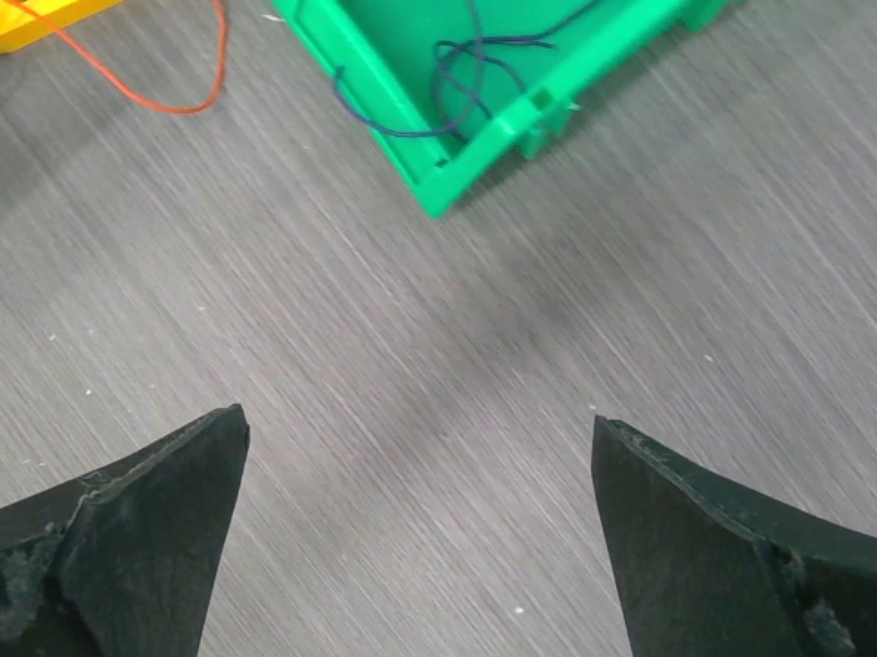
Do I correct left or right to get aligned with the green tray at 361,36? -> Left.
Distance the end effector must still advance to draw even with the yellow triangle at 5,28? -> 23.6cm.
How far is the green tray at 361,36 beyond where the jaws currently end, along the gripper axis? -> 18.4cm.
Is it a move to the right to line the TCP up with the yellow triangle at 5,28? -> No.
